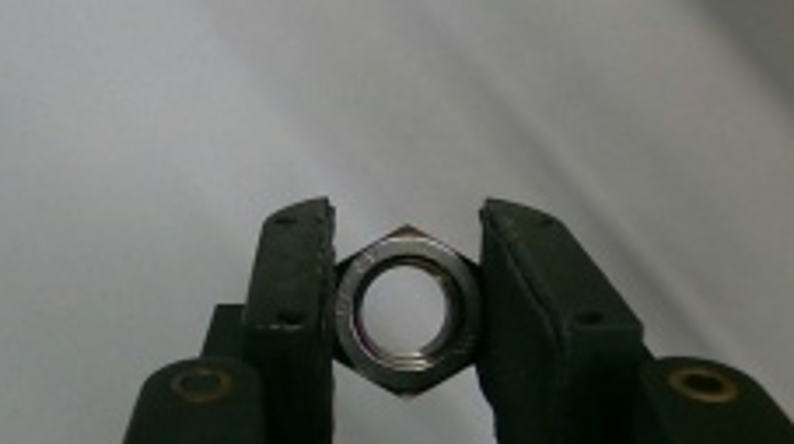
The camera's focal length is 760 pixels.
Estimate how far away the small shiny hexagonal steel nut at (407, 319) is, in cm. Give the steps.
Actual size ≈ 2.0 cm
Edge pixels: (407, 228), (407, 393)
Apparent size = 393 - 228 = 165 px
Distance from the camera = focal length × actual size / apparent size = 760 × 2.0 / 165 = 9.2 cm
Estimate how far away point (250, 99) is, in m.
0.156
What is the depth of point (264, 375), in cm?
7.6
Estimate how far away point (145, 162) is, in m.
0.152
